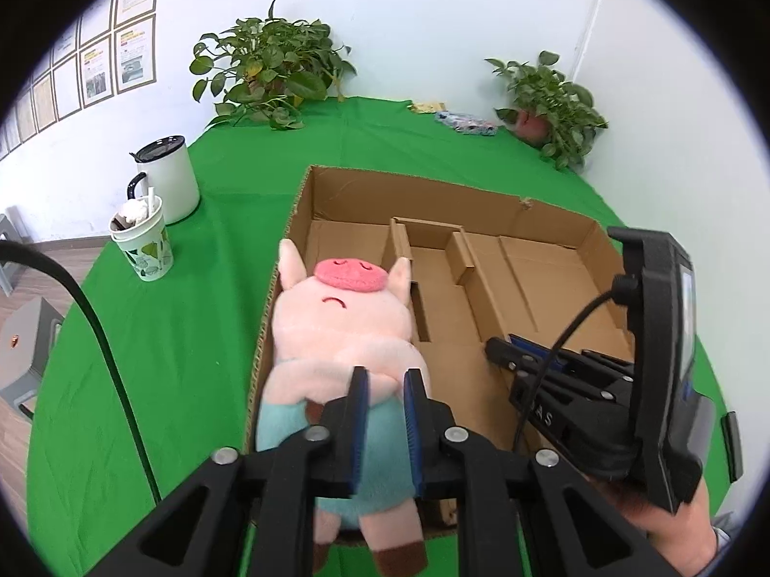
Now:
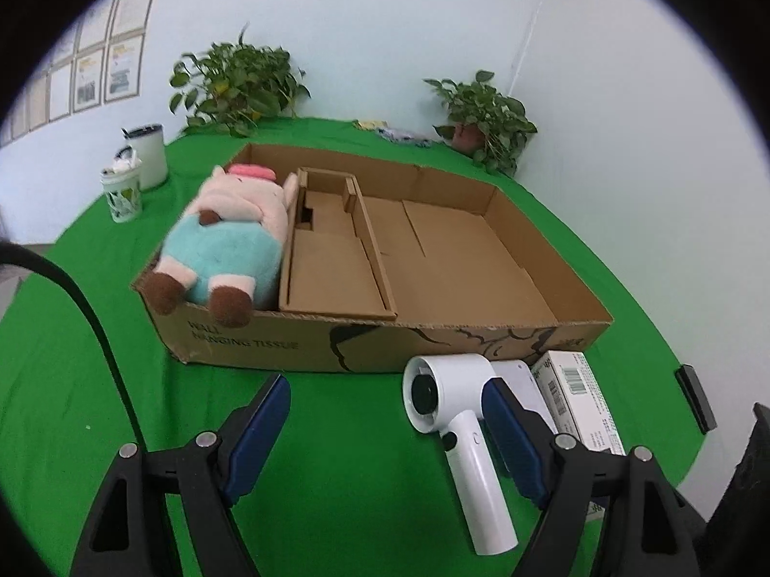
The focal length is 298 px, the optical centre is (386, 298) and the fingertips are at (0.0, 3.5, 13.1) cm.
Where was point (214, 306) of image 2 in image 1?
[388, 573]
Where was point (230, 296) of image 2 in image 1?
[405, 559]
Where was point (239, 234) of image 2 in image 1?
[385, 447]
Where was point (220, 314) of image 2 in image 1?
[391, 576]
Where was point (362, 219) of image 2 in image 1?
[488, 306]
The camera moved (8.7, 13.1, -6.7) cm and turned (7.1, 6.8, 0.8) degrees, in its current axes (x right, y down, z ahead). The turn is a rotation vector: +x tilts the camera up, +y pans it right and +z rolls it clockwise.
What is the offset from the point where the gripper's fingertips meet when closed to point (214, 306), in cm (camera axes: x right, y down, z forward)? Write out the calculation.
Same point in image 1: (388, 573)
Lens distortion: too large to triangulate
Estimated depth ≈ 14.3 cm
Right of the camera ≈ -9.3 cm
Down from the camera ≈ 0.4 cm
Offset = (right, down, depth) − fingertips = (-9.3, 0.4, 14.3) − (0.0, 3.5, 13.1) = (-9.3, -3.1, 1.2) cm
Between the fingers? no
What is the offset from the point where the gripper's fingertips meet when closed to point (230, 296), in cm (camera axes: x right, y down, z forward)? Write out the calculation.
Same point in image 1: (405, 559)
Lens distortion: too large to triangulate
Estimated depth ≈ 15.0 cm
Right of the camera ≈ -8.7 cm
Down from the camera ≈ -0.1 cm
Offset = (right, down, depth) − fingertips = (-8.7, -0.1, 15.0) − (0.0, 3.5, 13.1) = (-8.7, -3.6, 1.9) cm
Between the fingers? no
